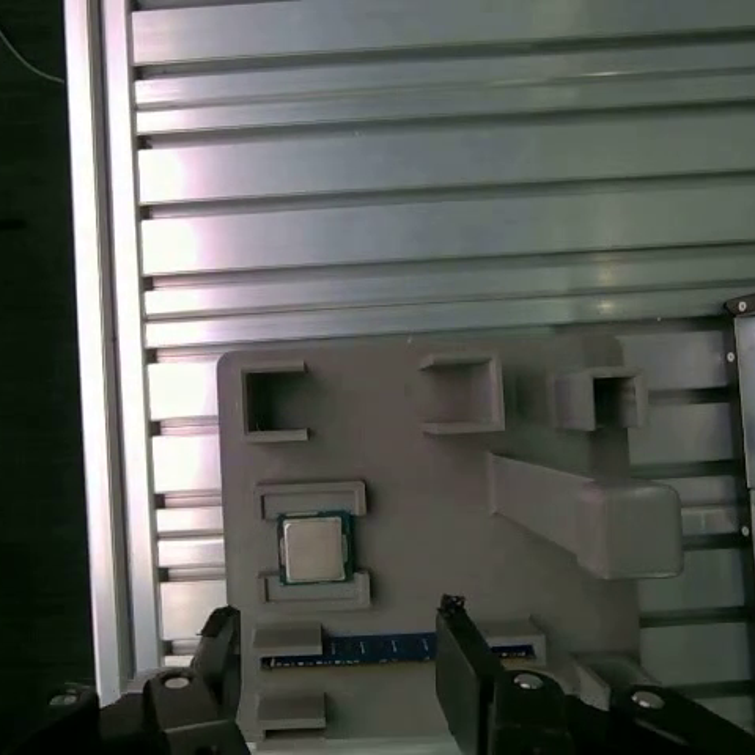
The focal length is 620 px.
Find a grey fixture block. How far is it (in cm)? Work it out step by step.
Pixel: (620, 526)
Opposite edges: (577, 561), (591, 479)
Size in pixels = sqrt((591 - 577)^2 + (561 - 479)^2) = 83 px
Real size: about 2.8 cm
Depth = focal length * real size / size in pixels = 620 * 2.8 / 83 = 20.9 cm
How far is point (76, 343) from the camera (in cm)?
121.6
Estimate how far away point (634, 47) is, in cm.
34.5
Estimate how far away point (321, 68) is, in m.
0.347
